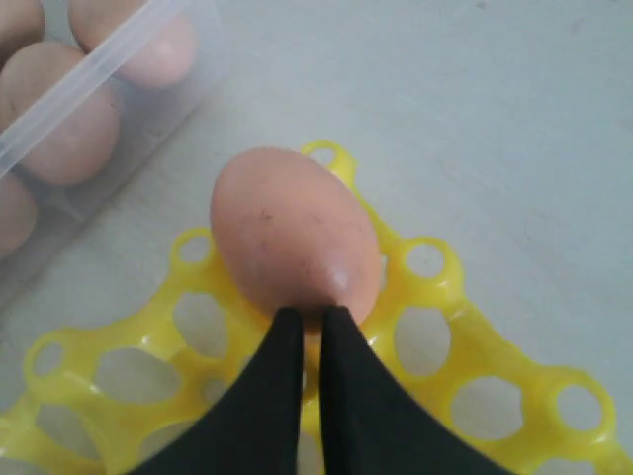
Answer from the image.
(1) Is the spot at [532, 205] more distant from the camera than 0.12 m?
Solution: Yes
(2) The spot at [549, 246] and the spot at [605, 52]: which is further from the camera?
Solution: The spot at [605, 52]
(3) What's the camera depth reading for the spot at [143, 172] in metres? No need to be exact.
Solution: 0.20 m
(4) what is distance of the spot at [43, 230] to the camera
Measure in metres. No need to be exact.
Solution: 0.18 m
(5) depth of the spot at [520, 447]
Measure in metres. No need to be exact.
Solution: 0.15 m
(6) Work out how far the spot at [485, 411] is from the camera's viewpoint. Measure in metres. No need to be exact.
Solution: 0.15 m
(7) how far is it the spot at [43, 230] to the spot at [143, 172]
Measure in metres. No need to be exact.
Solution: 0.04 m
